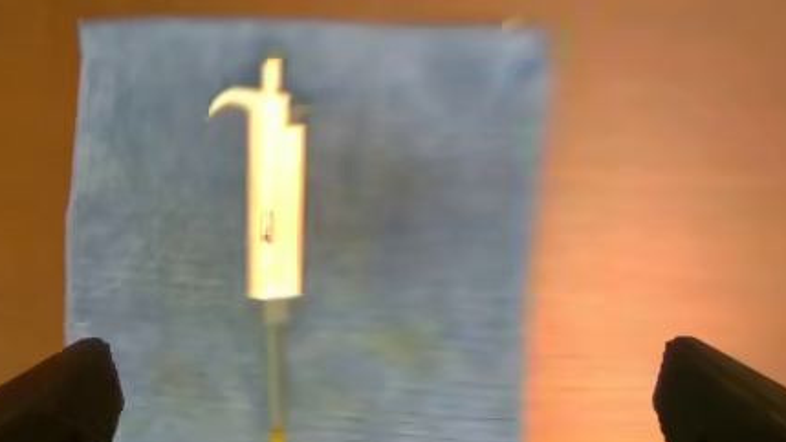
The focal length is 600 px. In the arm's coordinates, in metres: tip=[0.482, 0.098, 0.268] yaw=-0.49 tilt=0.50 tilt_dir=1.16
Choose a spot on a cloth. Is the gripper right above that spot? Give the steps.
Cloth: at (422, 191)
Going straight down, the gripper lands at: (418, 227)
Error right in the picture ≈ 0.002 m
Error up in the picture ≈ 0.022 m
Picture right, in the arm's axes = (cos(yaw), sin(yaw)) = (cos(-0.49), sin(-0.49)) = (0.882, -0.471)
Picture up, in the arm's axes = (-sin(yaw), cos(yaw)) = (0.471, 0.882)
Move = error right * picture right + error up * picture up = 0.002 * (0.882, -0.471) + 0.022 * (0.471, 0.882) = (0.012, 0.018) m
New position = tip + move = (0.482, 0.098) + (0.012, 0.018) = (0.494, 0.116) m
Length of the move = sqrt(0.012^2 + 0.018^2) = 0.022 m
Lined up (within 0.02 m)? 0.022 >= 0.02, so no
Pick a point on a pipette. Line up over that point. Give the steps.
Pipette: at (275, 200)
Going straight down, the gripper lands at: (418, 227)
Error right in the picture ≈ -0.083 m
Error up in the picture ≈ 0.016 m
Picture right, in the arm's axes = (cos(yaw), sin(yaw)) = (cos(-0.49), sin(-0.49)) = (0.882, -0.471)
Picture up, in the arm's axes = (-sin(yaw), cos(yaw)) = (0.471, 0.882)
Move = error right * picture right + error up * picture up = -0.083 * (0.882, -0.471) + 0.016 * (0.471, 0.882) = (-0.066, 0.053) m
New position = tip + move = (0.482, 0.098) + (-0.066, 0.053) = (0.416, 0.151) m
Length of the move = sqrt((-0.066)^2 + 0.053^2) = 0.085 m
Lined up before the move (within 0.02 m)? 0.085 >= 0.02, so no
